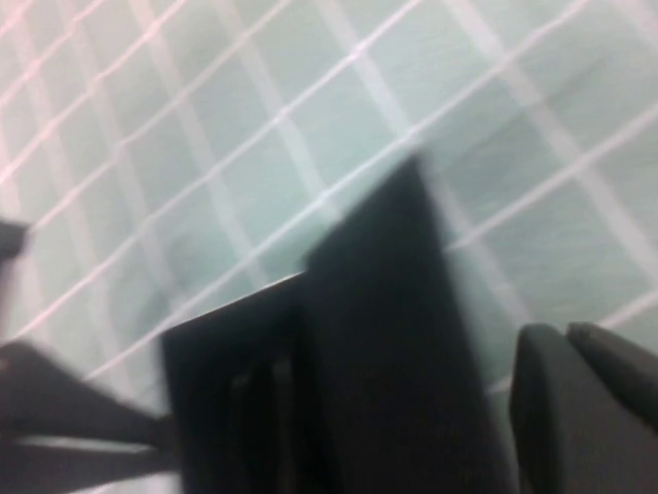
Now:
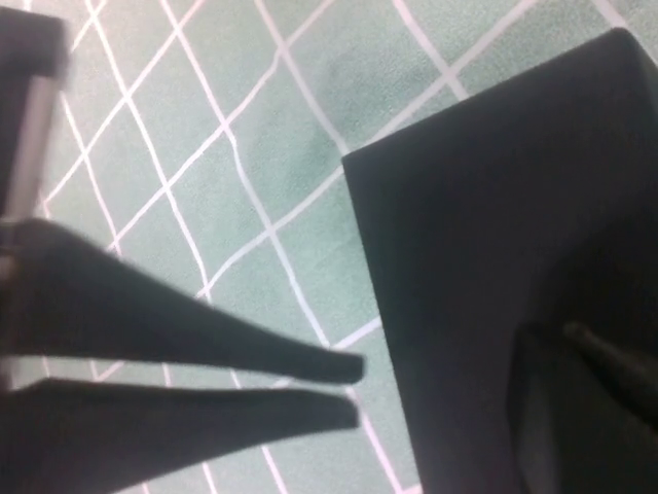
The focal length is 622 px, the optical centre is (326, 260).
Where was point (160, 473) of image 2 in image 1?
out of view
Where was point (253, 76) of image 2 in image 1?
[122, 240]
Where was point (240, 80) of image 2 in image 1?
[112, 242]
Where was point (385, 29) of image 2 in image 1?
[212, 223]
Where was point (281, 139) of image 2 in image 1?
[136, 287]
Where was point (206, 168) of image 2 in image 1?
[78, 303]
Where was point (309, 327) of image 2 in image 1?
hidden
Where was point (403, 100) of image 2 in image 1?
[220, 271]
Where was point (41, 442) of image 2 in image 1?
out of view
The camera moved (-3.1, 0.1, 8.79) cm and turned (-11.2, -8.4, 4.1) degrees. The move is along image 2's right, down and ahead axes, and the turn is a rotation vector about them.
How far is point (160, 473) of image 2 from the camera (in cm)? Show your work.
In image 1: out of view, so can't triangulate
Depth by eye: about 12.5 cm
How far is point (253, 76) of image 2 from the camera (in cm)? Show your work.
In image 1: (122, 240)
Lens distortion: small
Corrected for the turn = (122, 240) rotated by (11.2, 8.4, -4.1) degrees = (211, 130)
Shift in y = 130 - 76 = 54 px
Pixels from centre = 130 - 260 = -130 px
Depth = (focal length * move down - pixels from centre * move ahead) / shift = (622 * 0.1 - (-130) * 8.79) / 54 = (62.2 - (-1142.7)) / 54 = 1204.9 / 54 = 22.3 cm
